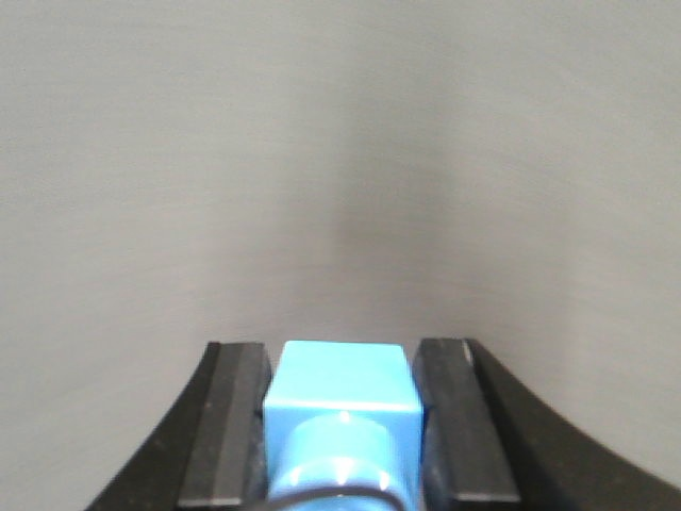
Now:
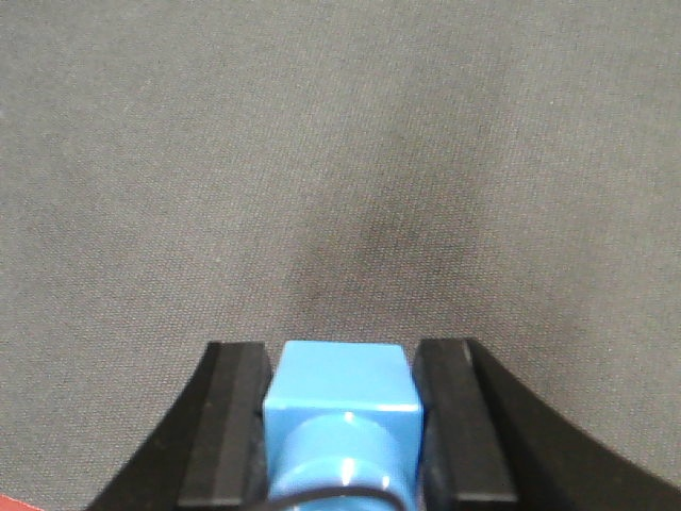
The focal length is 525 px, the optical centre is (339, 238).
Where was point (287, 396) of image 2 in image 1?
moved
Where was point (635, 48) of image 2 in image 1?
[497, 29]
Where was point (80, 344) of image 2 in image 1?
out of view
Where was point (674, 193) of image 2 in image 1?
[550, 177]
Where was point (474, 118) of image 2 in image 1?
[340, 125]
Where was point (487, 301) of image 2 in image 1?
[375, 318]
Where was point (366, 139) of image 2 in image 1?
[230, 163]
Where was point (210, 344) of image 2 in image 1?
on the gripper
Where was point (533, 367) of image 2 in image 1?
hidden
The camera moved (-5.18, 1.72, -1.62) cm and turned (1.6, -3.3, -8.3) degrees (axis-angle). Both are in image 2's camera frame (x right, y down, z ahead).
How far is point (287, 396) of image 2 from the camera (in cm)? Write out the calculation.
In image 1: it moved, so can't triangulate
Depth ≈ 9.1 cm
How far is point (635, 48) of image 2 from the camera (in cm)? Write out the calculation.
In image 1: (497, 29)
Lens distortion: small
Corrected for the turn = (497, 29) rotated by (-1.6, 3.3, 8.3) degrees = (557, 69)
Disparity in x = 557 - 635 = -78 px
Pixels from centre = 557 - 339 = 218 px
Depth = (focal length * move right - pixels from centre * move ahead) / disparity = (525 * (-5.18) - 218 * (-1.62)) / (-78) = (-2719.5 - (-353.16)) / (-78) = -2366.34 / (-78) = 30.3 cm
